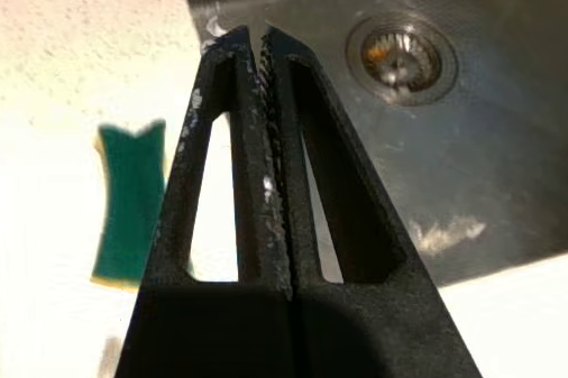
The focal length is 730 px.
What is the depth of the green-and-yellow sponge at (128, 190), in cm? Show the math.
True size ~ 9.1 cm
Opposite edges: (126, 287), (130, 131)
Size in pixels = sqrt((130 - 126)**2 + (287 - 131)**2) = 156 px
Depth = focal length * true size / size in pixels = 730 * 9.1 / 156 = 42.6 cm
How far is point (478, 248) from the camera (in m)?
0.646
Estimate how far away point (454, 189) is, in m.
0.684
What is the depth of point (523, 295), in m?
0.407
